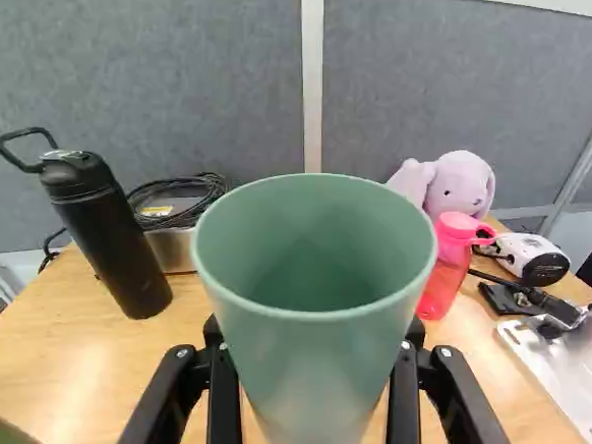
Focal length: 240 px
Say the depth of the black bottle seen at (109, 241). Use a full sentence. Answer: From the lens, the black bottle seen at (109, 241) is about 33.7cm away.
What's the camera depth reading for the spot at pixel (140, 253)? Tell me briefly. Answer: The spot at pixel (140, 253) sits 37.2cm from the camera.
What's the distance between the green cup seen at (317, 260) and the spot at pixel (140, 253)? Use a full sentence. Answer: distance from the green cup seen at (317, 260) to the spot at pixel (140, 253) is roughly 34.4cm
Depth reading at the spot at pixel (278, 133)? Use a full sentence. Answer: The range from the camera to the spot at pixel (278, 133) is 59.2cm.
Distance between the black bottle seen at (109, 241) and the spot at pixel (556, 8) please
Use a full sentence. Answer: In the real scene, the black bottle seen at (109, 241) and the spot at pixel (556, 8) are separated by 97.6cm, point to point.
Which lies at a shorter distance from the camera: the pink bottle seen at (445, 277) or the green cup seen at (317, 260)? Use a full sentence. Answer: Measured from the camera, the closer of the pink bottle seen at (445, 277) and the green cup seen at (317, 260) is the green cup.
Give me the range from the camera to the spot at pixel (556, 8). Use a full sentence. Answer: The distance from the camera to the spot at pixel (556, 8) is 49.0cm.
